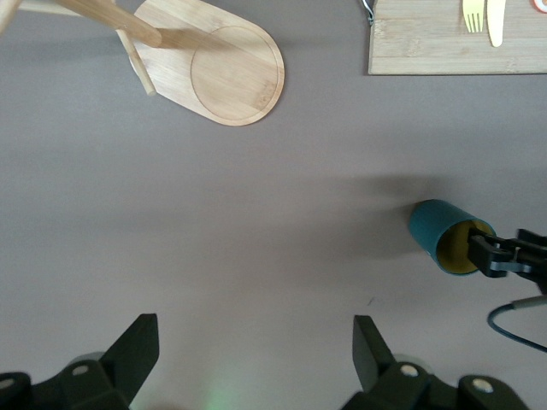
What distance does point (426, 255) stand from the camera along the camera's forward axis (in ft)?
1.76

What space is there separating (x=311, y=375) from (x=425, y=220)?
0.36 m

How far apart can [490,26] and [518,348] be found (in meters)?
0.53

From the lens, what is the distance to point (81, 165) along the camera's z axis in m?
0.50

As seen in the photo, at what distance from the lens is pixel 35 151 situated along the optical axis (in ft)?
1.63

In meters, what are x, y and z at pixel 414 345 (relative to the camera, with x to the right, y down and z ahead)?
(0.248, 0.245, 0.588)

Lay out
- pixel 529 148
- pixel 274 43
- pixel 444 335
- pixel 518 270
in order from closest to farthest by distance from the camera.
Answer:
pixel 518 270
pixel 274 43
pixel 529 148
pixel 444 335

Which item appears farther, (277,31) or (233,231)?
(233,231)

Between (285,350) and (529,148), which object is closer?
(529,148)

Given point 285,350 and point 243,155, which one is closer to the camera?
point 243,155

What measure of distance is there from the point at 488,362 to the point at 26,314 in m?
0.83

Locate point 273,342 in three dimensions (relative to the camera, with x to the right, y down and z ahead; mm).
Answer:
(-6, 239, 591)

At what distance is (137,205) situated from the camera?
1.707 ft

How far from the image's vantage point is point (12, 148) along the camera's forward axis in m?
0.50

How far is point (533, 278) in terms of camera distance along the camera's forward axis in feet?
1.02

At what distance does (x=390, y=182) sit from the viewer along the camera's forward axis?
0.50 metres

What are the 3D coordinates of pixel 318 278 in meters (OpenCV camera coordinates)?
(0.070, 0.115, 0.552)

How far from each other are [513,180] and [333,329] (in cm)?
37.2

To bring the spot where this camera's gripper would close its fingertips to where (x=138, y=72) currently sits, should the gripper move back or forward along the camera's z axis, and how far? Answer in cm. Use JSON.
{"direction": "forward", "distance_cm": 17.1}

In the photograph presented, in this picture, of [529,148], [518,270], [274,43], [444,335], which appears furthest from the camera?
[444,335]

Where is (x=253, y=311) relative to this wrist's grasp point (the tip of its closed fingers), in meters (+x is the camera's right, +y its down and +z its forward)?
(-0.029, 0.116, 0.409)

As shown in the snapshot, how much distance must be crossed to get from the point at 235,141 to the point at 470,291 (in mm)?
461

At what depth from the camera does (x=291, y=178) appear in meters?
0.50

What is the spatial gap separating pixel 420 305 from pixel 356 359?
0.48m

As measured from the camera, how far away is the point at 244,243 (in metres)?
0.54

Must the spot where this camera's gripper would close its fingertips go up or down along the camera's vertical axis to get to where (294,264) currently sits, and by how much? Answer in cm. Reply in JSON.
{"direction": "down", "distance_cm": 2.9}

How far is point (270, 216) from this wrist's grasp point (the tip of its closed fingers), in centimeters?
36.1
